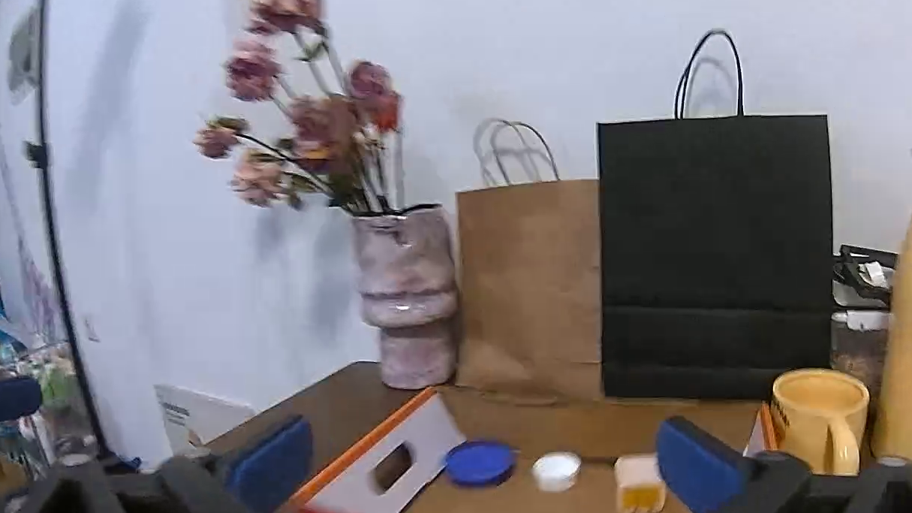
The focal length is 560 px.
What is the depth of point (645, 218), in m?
0.564
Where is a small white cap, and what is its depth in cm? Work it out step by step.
Position in the image: (553, 471)
Endpoints: (532, 472), (579, 472)
Span in the image = 579 − 532 = 47 px
Actual span ≈ 4.2 cm
Distance from the camera = focal length × actual span / span in the image = 560 × 4.2 / 47 = 50.0 cm
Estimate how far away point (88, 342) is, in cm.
143.5
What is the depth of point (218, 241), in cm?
102.8
